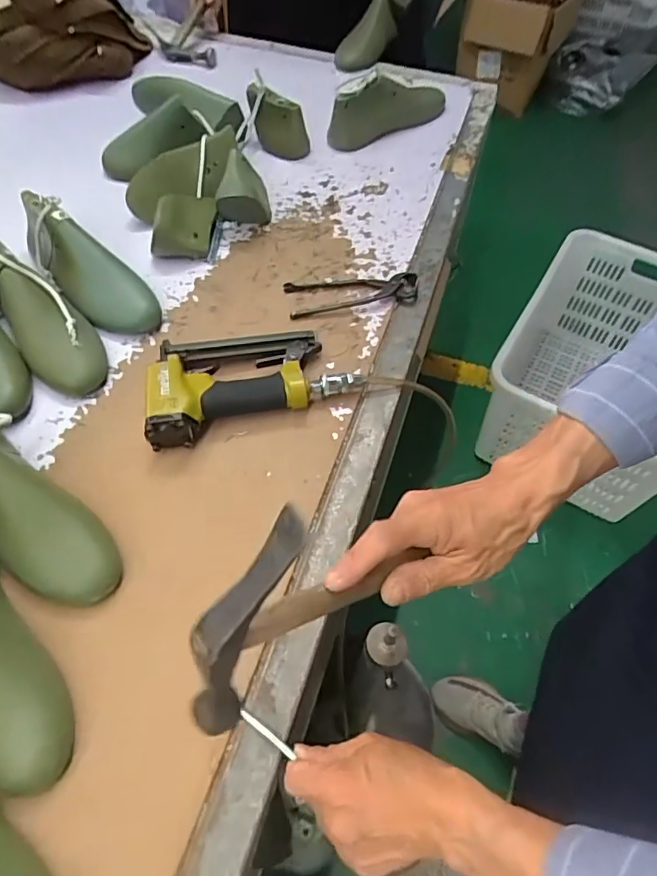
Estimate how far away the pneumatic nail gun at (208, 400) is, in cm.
59.8
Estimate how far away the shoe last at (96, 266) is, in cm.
65.8
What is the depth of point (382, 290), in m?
0.681
